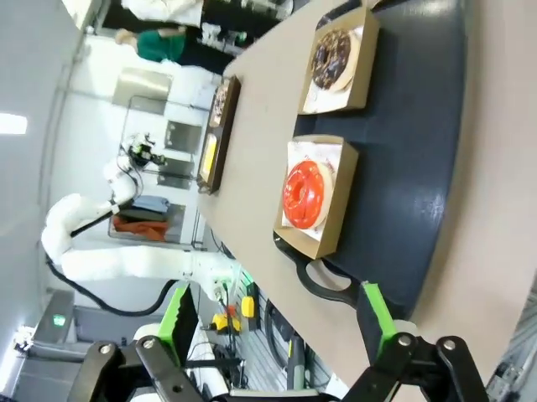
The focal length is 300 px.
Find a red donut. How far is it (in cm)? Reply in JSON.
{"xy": [308, 184], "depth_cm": 38.1}
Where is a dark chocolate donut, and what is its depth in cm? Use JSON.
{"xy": [332, 50], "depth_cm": 36.4}
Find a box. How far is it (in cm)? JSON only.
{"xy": [315, 100], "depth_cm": 41.4}
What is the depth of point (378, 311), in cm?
10.6
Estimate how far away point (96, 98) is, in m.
3.629
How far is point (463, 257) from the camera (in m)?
0.216
